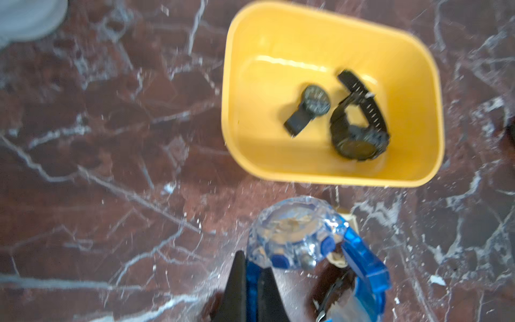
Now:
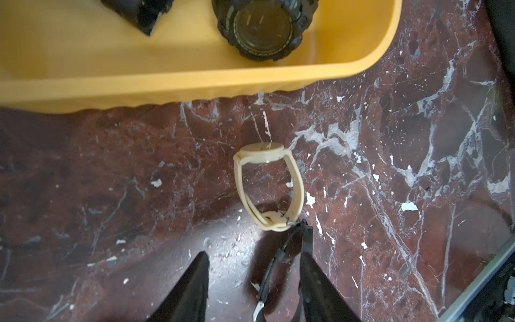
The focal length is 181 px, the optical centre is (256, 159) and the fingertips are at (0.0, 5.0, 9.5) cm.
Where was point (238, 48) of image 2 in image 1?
[338, 152]
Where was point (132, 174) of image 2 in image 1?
[262, 208]
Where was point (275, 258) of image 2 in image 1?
[335, 284]
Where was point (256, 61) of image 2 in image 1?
[344, 158]
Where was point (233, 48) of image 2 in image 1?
[333, 149]
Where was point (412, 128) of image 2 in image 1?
[442, 217]
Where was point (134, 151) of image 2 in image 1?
[266, 195]
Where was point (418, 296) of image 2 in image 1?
out of view
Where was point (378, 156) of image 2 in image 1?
[412, 232]
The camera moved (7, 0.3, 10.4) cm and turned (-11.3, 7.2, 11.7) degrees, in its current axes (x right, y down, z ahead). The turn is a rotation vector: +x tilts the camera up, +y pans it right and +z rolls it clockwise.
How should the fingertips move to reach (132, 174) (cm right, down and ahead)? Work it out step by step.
Same point in image 1: (262, 208)
Lens distortion: small
Corrected for the turn = (262, 208) rotated by (11.3, -7.2, -11.7) degrees = (245, 172)
Disparity in x = 245 − 132 = 113 px
Pixels from centre = 245 − 256 = -11 px
Depth = (focal length × move right − pixels from centre × move ahead) ÷ disparity = (181 × 7 − (-11) × 10.4) ÷ 113 = (1267 − (-114.4)) ÷ 113 = 1381.4 ÷ 113 = 12.2 cm
Right of the camera = (x − centre x) × depth ÷ focal length = (132 − 256) × 12.2 ÷ 181 = -8.4 cm
Down from the camera = (y − centre y) × depth ÷ focal length = (174 − 159) × 12.2 ÷ 181 = 1.0 cm
Offset = (right, down, depth) − fingertips = (-8.4, 1.0, 12.2) − (0.0, 5.0, 9.5) = (-8.4, -4.0, 2.7) cm
Between the fingers? no
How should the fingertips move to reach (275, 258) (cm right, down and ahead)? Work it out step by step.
Same point in image 1: (335, 284)
Lens distortion: small
Corrected for the turn = (335, 284) rotated by (11.3, -7.2, -11.7) degrees = (320, 220)
Disparity in x = 320 − 275 = 45 px
Pixels from centre = 320 − 256 = 64 px
Depth = (focal length × move right − pixels from centre × move ahead) ÷ disparity = (181 × 7 − 64 × 10.4) ÷ 45 = (1267 − 665.6) ÷ 45 = 601.4 ÷ 45 = 13.4 cm
Right of the camera ≈ 1.4 cm
Down from the camera ≈ 6.9 cm
Offset = (right, down, depth) − fingertips = (1.4, 6.9, 13.4) − (0.0, 5.0, 9.5) = (1.4, 1.9, 3.9) cm
Between the fingers? no
